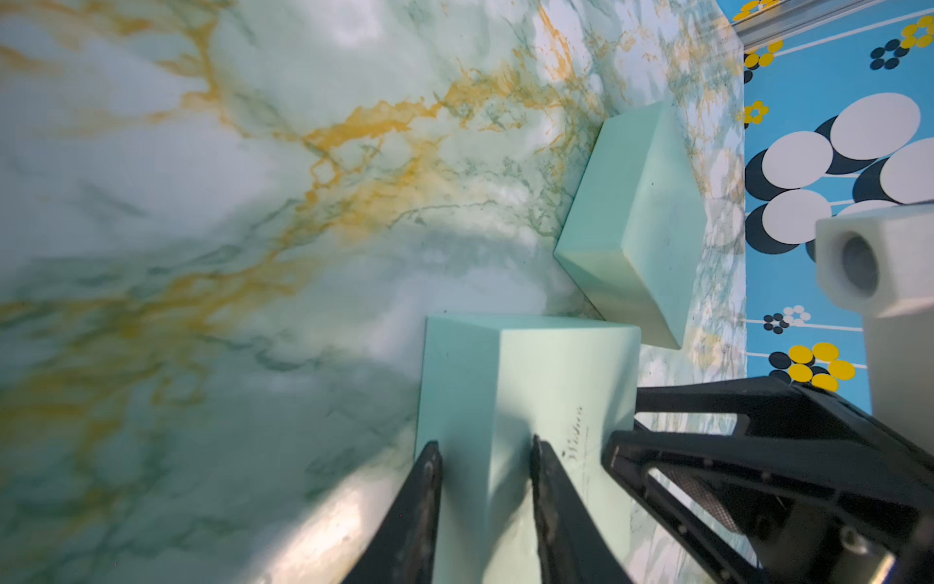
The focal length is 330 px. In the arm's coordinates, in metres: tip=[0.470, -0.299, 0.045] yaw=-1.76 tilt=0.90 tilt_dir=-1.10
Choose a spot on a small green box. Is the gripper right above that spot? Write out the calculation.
Small green box: at (546, 384)
Going straight down, the gripper lands at: (476, 464)
Gap right in the picture ≈ 0.020 m
Gap up in the picture ≈ 0.020 m
Picture right, in the arm's axes = (cos(yaw), sin(yaw)) = (cos(-1.76), sin(-1.76)) = (-0.188, -0.982)
Picture up, in the arm's axes = (-sin(yaw), cos(yaw)) = (0.982, -0.188)
Move = gap right × picture right + gap up × picture up = 0.020 × (-0.188, -0.982) + 0.020 × (0.982, -0.188) = (0.016, -0.023) m
New position = tip + move = (0.470, -0.299) + (0.016, -0.023) = (0.486, -0.322) m
Distance to move = √(0.016² + (-0.023)²) = 0.028 m
Lined up (within 0.02 m)? 0.028 ≥ 0.02, so no
